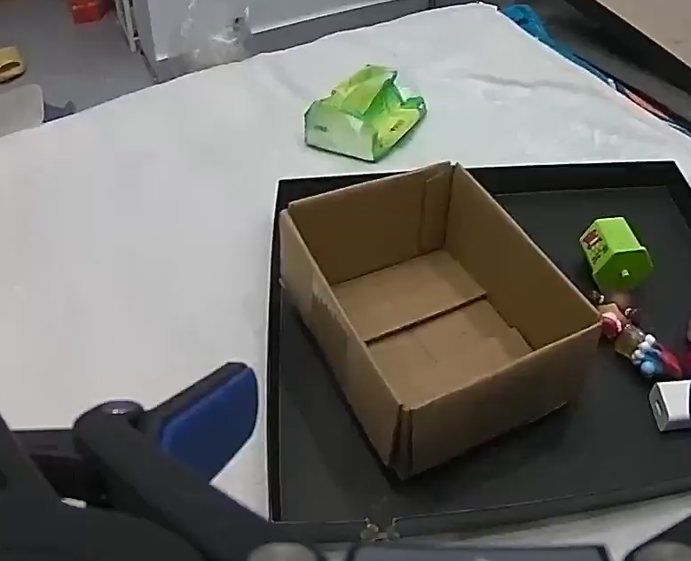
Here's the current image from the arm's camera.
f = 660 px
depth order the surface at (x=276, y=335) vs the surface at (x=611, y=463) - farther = surface at (x=276, y=335)
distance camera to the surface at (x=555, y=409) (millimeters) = 473
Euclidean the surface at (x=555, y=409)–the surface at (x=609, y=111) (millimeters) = 453
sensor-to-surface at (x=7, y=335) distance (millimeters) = 561
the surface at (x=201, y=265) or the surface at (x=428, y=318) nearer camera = surface at (x=428, y=318)
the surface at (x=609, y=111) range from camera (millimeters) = 756
